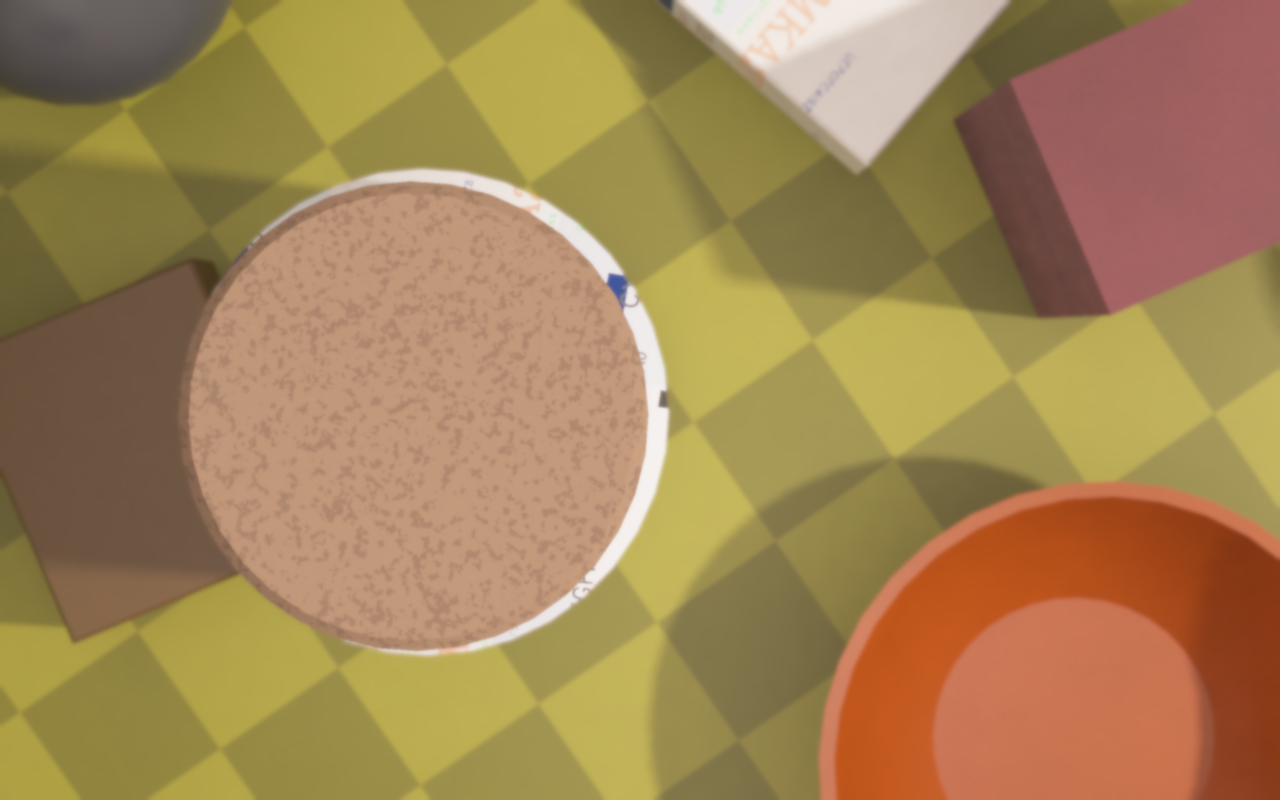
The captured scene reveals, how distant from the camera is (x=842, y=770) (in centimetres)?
44.1

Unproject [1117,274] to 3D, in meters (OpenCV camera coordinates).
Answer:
(0.086, -0.023, 0.396)

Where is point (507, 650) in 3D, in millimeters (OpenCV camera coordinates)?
(-28, 53, 471)

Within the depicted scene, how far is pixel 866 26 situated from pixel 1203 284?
9.4cm

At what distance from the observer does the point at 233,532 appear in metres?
0.339

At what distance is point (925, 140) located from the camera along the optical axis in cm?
46.8

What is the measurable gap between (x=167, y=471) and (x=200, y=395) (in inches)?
4.40

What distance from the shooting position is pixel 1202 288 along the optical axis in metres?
0.468

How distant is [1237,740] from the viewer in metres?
0.464

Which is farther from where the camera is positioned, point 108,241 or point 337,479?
point 108,241

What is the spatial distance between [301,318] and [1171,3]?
221 mm

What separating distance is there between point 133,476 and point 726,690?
5.19 inches

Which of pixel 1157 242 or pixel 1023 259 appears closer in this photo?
pixel 1157 242

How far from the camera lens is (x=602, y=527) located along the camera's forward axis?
0.339 m

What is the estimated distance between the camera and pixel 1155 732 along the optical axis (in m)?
0.467

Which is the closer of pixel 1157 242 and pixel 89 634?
pixel 1157 242

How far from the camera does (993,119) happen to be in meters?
0.425
